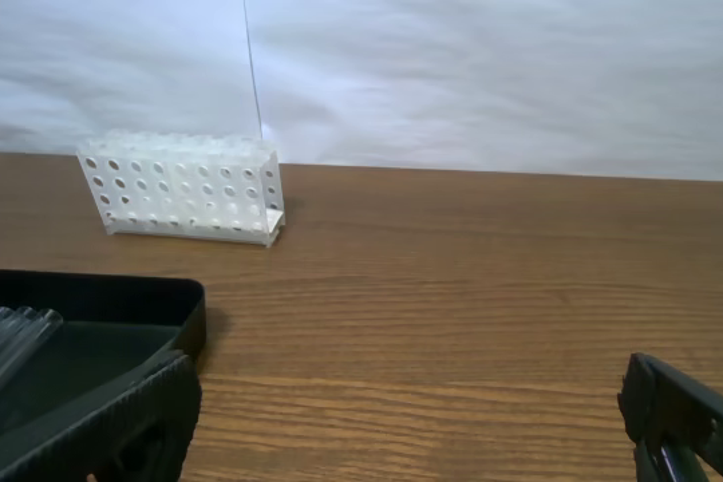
The approach depth from the fingertips to the white perforated plastic rack at (180, 185) is about 317 millimetres.
I need to move sideways to line up with the white perforated plastic rack at (180, 185), and the move is 255 millimetres to the left.
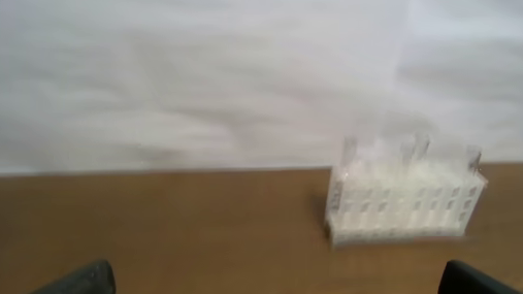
The approach depth from the fingertips to the white perforated plastic rack at (406, 199) is about 273 millimetres.
I need to move sideways to line up with the white perforated plastic rack at (406, 199), and the move is 151 millimetres to the right.
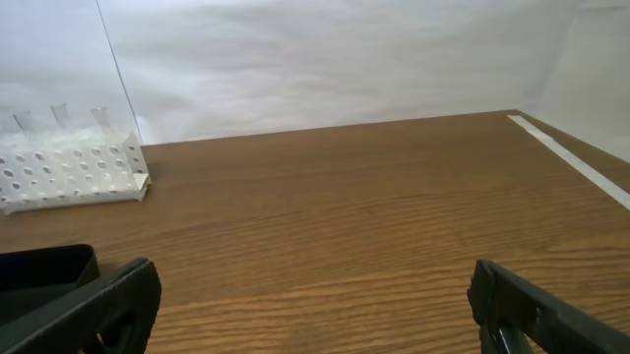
The approach depth from the fingertips to the white perforated plastic rack at (80, 166) is about 266 millimetres.
I need to move sideways to line up with the white perforated plastic rack at (80, 166), and the move is 323 millimetres to the left.
